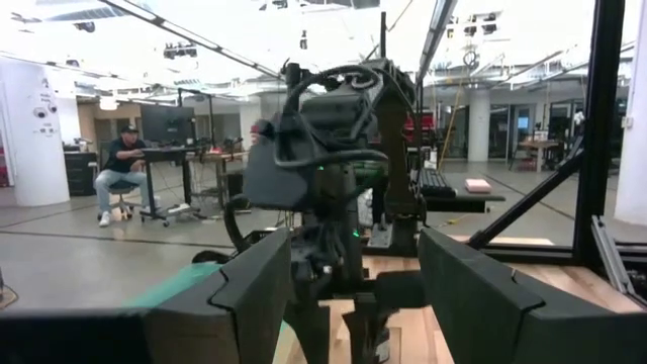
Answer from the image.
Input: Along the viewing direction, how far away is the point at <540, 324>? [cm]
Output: Depth: 5.4 cm.
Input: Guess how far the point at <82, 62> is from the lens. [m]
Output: Somewhere near 4.628 m.
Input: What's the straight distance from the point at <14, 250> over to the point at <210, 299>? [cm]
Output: Somewhere around 408.8 cm.
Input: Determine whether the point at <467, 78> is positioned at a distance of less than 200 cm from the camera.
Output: No
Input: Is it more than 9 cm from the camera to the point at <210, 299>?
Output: No
